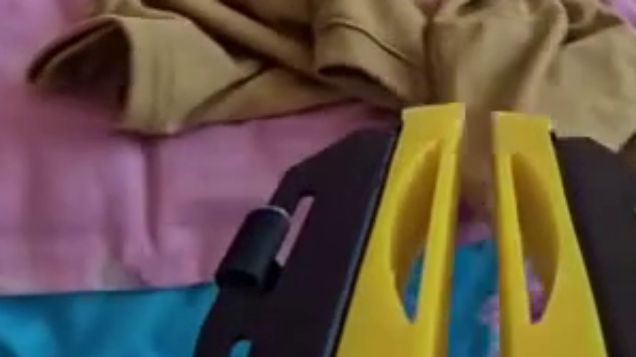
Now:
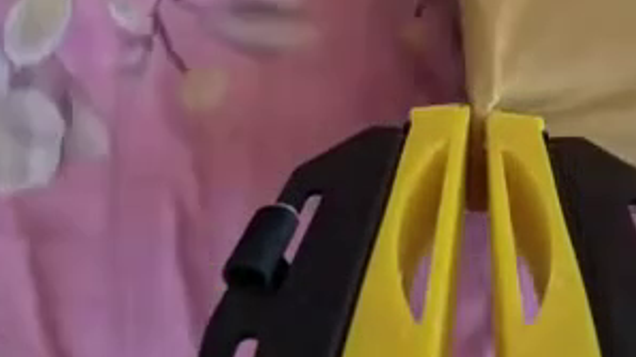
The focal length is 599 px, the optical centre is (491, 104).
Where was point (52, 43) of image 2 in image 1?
out of view
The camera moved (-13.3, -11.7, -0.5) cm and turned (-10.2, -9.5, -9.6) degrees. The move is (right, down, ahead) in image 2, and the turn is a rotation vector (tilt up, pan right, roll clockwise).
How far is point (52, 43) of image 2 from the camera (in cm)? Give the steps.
Same point in image 1: out of view, so can't triangulate
Estimated depth ~ 18.4 cm
